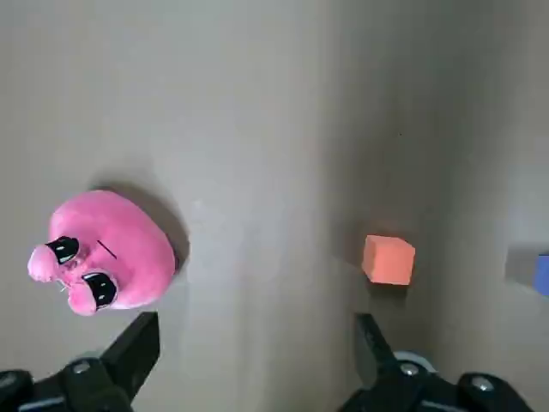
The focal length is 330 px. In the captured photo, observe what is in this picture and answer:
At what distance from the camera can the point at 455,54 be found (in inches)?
20.03

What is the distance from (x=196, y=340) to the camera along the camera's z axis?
23.88 inches

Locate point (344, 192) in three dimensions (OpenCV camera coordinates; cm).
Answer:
(11.3, -3.0, 55.2)

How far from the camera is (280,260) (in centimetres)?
57.5

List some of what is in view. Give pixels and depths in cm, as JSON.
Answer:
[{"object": "orange block", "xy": [389, 259], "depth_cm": 50.6}, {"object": "pink plush", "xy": [102, 261], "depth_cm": 43.2}]

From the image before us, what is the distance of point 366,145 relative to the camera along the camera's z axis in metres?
0.537

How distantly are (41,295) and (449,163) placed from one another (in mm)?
745

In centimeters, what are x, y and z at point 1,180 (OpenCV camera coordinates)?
(-46.2, -5.1, 55.5)

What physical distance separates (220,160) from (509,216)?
49.4cm

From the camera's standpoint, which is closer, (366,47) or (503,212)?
(366,47)

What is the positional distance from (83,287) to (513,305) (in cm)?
68.5

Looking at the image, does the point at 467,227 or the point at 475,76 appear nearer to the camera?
the point at 475,76

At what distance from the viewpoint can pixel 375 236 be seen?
1.833 ft

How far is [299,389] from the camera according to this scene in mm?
623

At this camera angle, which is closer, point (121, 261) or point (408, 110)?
point (121, 261)

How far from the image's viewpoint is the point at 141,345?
0.410 feet

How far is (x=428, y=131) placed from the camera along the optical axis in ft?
1.743

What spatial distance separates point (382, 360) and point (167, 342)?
1.923 ft
